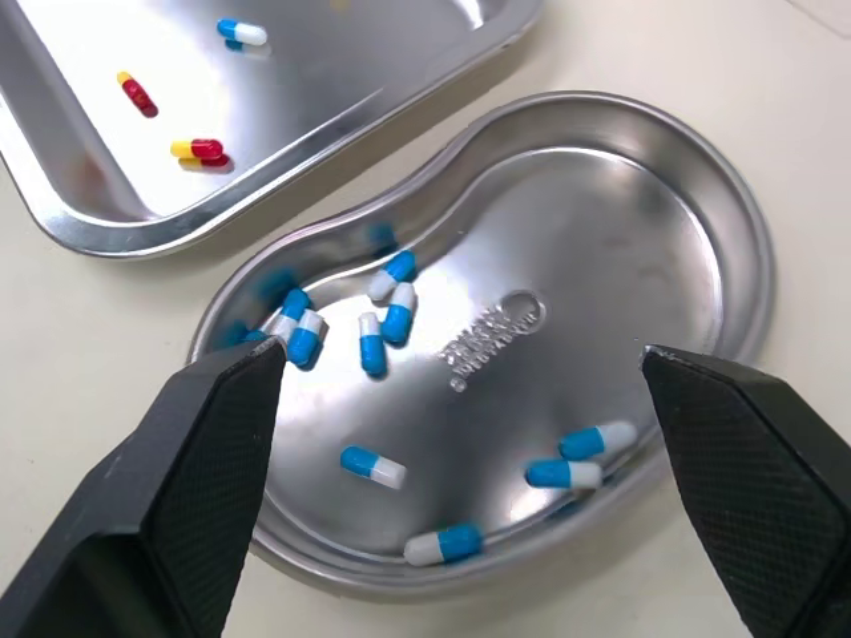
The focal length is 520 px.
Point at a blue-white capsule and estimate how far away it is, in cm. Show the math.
Position in the image: (447, 545)
Opposite edges: (404, 557), (480, 536)
Size in pixels = sqrt((480 - 404)^2 + (557 - 536)^2) = 79 px
Real size: about 2.1 cm
Depth = focal length * real size / size in pixels = 520 * 2.1 / 79 = 13.8 cm
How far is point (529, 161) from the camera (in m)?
0.187
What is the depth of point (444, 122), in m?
0.200
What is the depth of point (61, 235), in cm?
16.5
